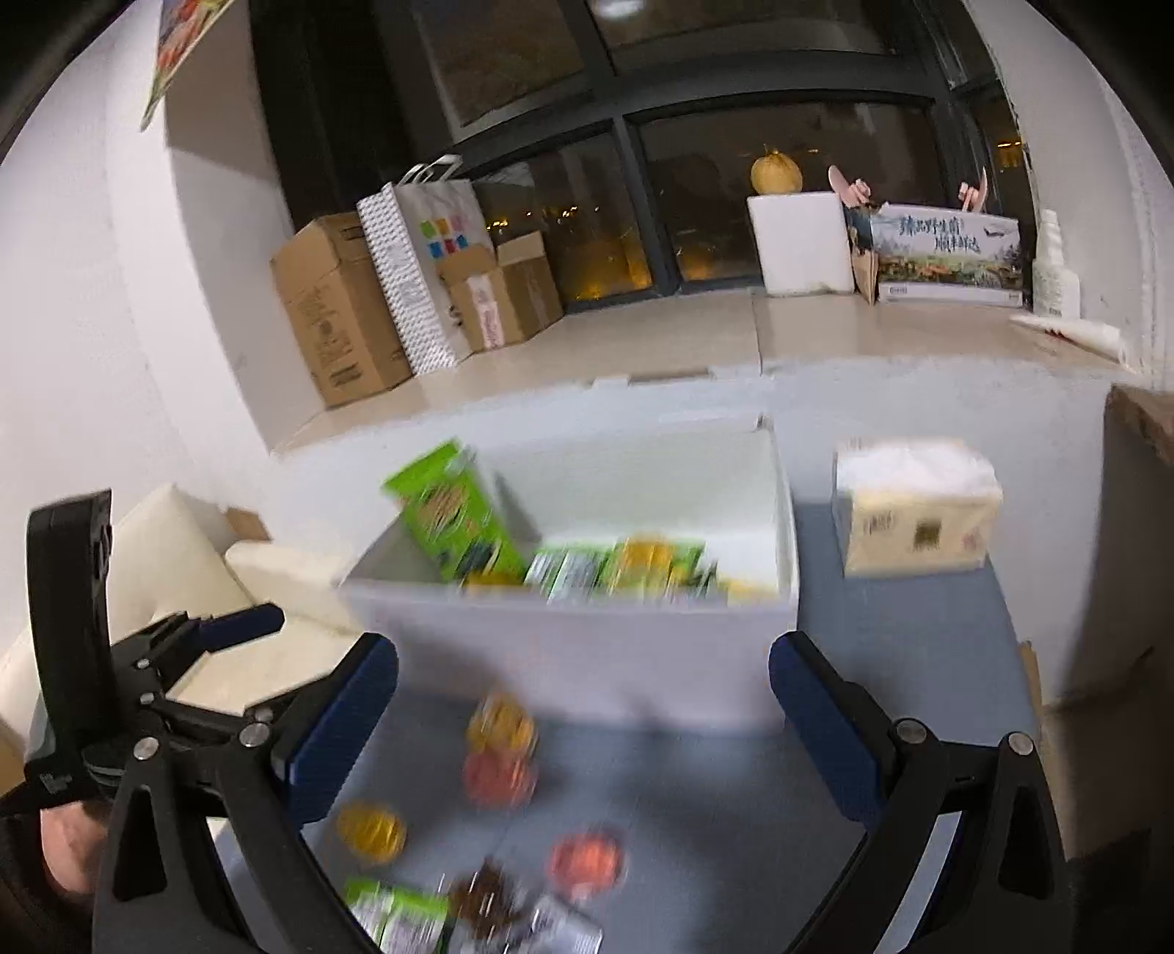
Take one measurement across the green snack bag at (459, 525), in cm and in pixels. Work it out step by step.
Physical size ≈ 11.2 cm
Opposite edges: (418, 458), (487, 570)
Apparent size = √((487 − 418)² + (570 − 458)²) = 132 px
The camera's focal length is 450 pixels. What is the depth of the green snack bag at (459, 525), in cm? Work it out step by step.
Distance = focal length × physical size / apparent size = 450 × 11.2 / 132 = 38.2 cm
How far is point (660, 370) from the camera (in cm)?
45.0
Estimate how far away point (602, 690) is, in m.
0.247
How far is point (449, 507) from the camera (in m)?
0.364
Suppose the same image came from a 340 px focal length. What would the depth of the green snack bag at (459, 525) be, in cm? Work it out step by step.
Distance = focal length × physical size / apparent size = 340 × 11.2 / 132 = 28.8 cm
